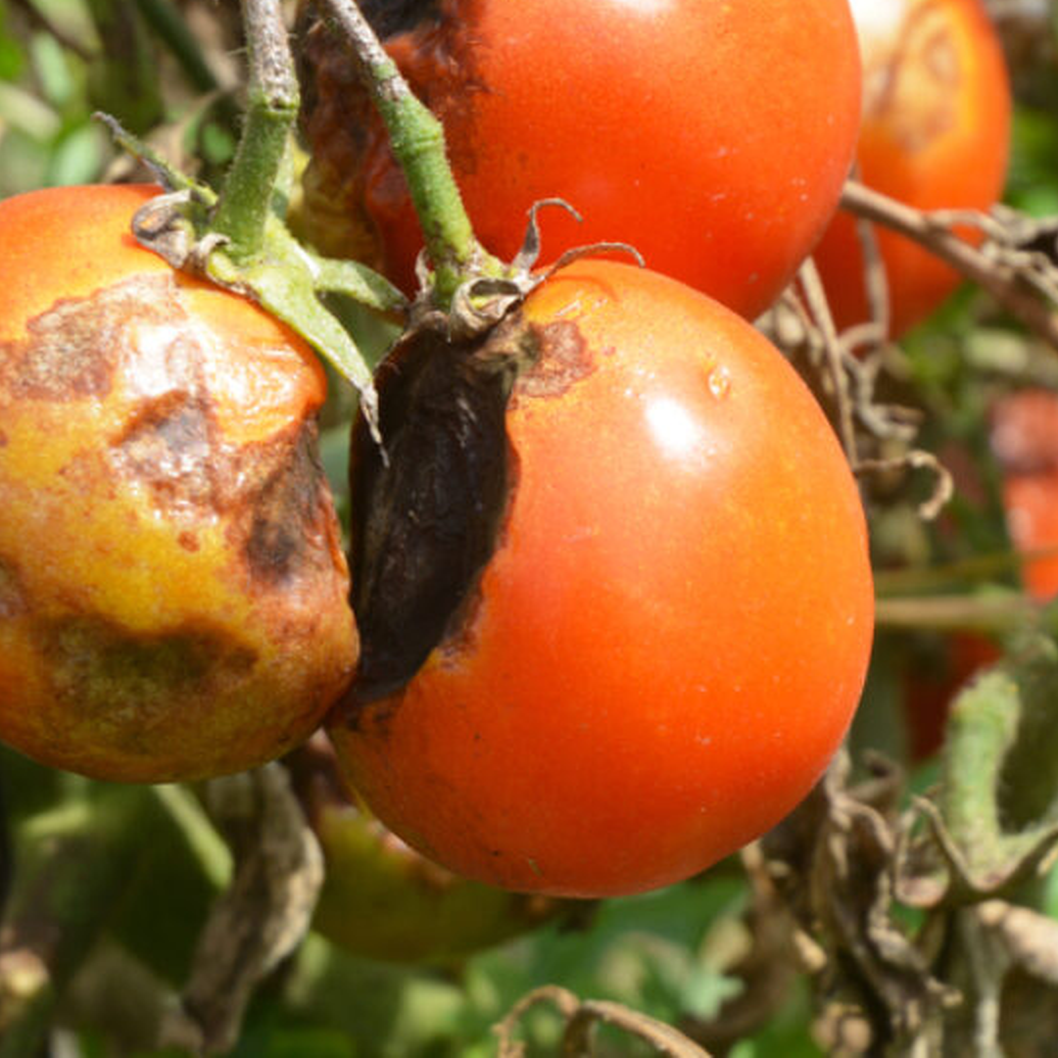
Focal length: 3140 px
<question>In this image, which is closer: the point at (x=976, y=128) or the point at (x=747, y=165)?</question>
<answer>The point at (x=747, y=165)</answer>
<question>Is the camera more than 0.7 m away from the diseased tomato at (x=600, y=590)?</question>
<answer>No</answer>
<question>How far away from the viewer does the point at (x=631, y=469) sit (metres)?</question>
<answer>0.326 m</answer>
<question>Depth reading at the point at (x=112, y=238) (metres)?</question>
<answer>0.330 m</answer>
